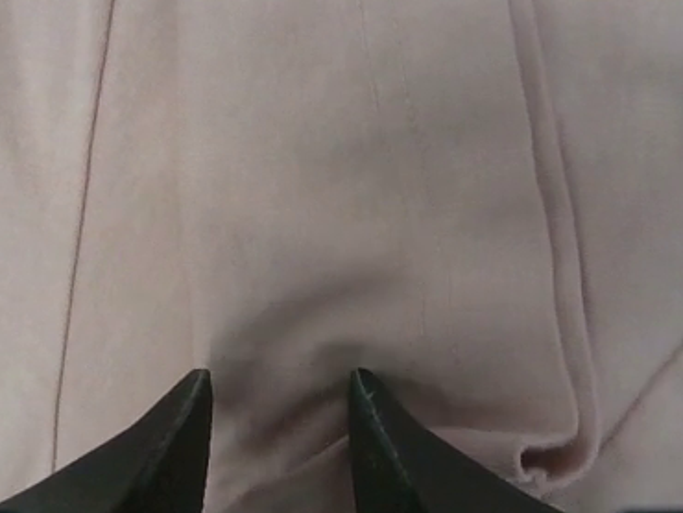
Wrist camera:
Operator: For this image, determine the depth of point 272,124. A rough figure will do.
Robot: Point 272,124 sits about 15 cm away.
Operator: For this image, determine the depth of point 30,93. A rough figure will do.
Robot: Point 30,93 sits about 17 cm away.
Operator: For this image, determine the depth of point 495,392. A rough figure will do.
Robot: Point 495,392 sits about 15 cm away.
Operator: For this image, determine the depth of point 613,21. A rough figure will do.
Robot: Point 613,21 sits about 14 cm away.
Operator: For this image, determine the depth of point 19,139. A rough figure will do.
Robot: Point 19,139 sits about 17 cm away.
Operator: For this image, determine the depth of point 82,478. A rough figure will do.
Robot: Point 82,478 sits about 9 cm away.
